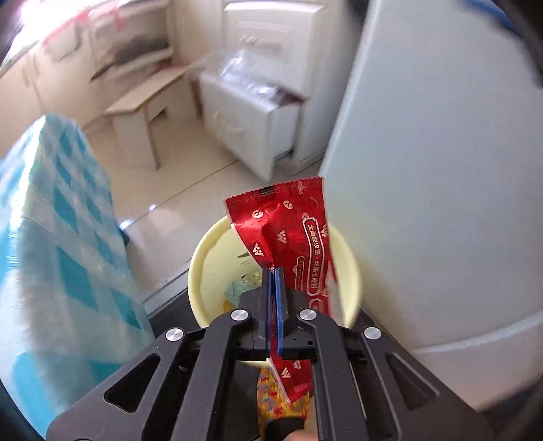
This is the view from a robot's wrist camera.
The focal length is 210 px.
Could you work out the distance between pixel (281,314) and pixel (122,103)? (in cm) 78.1 cm
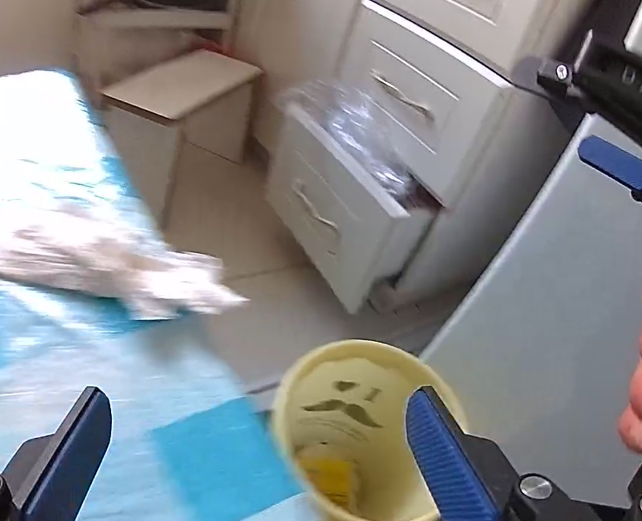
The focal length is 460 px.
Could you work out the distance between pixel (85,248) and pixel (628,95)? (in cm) 26.5 cm
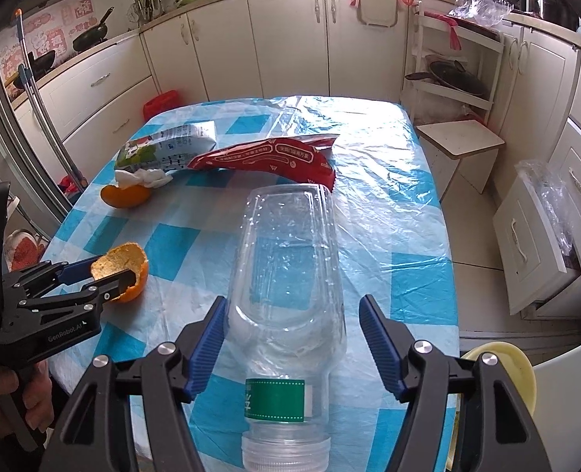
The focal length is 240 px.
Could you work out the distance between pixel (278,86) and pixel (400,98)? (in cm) 62.7 cm
